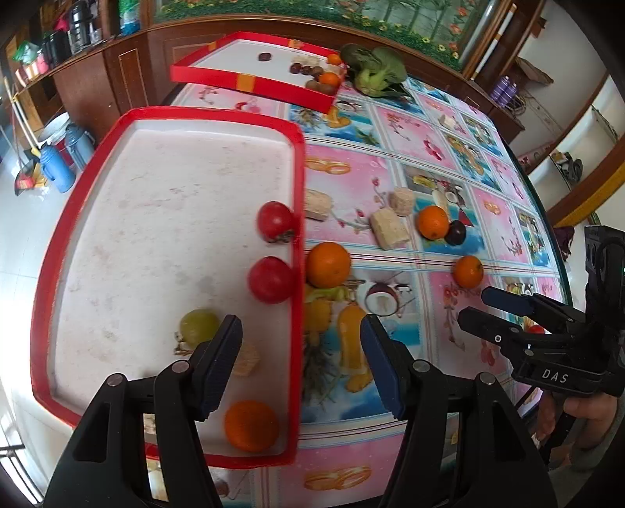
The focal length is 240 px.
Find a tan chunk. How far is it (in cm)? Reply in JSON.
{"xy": [389, 228], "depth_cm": 20.0}
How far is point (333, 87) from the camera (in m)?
0.292
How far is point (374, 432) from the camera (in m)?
0.145
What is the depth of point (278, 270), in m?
0.158
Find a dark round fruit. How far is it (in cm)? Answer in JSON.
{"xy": [456, 235], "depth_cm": 22.4}
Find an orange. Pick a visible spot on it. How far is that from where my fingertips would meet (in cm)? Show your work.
Where the fingertips would meet: at (300, 319), depth ≈ 13.1 cm
Orange: at (328, 263), depth ≈ 16.8 cm
Ahead = object depth - fingertip depth = 16.8 - 13.1 = 3.7 cm
Right of the fingertips ≈ 2.0 cm
Down from the fingertips ≈ -3.0 cm
Straight-line distance = sqrt(ahead^2 + right^2 + down^2) = sqrt(3.7^2 + 2.0^2 + (-3.0)^2) = 5.2 cm
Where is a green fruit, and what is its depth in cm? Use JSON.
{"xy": [200, 323], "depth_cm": 13.7}
